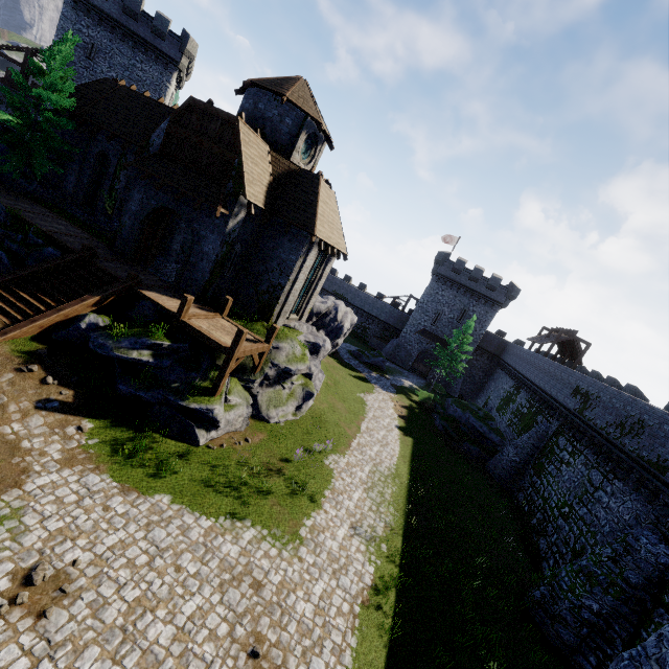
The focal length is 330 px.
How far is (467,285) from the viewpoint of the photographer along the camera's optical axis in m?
45.9

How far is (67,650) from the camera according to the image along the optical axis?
6.77 metres

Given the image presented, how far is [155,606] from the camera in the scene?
8.12m

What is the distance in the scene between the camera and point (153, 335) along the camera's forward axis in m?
13.5

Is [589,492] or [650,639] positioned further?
[589,492]

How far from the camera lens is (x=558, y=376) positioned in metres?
27.3

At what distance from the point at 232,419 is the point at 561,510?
19.2 m

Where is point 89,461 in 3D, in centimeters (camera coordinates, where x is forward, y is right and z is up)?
(1084, -795, -412)

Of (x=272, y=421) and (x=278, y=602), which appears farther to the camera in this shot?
(x=272, y=421)

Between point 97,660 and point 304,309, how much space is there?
1901 centimetres

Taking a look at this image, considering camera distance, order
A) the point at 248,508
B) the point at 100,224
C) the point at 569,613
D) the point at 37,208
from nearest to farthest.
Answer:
the point at 248,508
the point at 569,613
the point at 37,208
the point at 100,224

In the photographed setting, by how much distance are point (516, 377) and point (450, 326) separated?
12.4 meters

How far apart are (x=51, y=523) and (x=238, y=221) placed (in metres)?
13.8

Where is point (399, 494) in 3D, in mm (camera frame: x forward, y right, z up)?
(17766, 3470, -8522)

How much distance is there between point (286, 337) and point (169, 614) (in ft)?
42.1

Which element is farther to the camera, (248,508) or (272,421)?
(272,421)

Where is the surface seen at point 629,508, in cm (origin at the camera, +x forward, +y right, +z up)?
(1515, 1337, -788)

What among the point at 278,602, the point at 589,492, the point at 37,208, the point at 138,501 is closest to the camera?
the point at 278,602

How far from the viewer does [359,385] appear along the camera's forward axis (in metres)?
31.5

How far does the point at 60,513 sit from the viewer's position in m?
9.02

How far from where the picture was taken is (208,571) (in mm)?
9461

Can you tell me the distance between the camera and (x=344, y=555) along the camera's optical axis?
12.2 m

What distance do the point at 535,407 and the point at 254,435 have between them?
25439mm
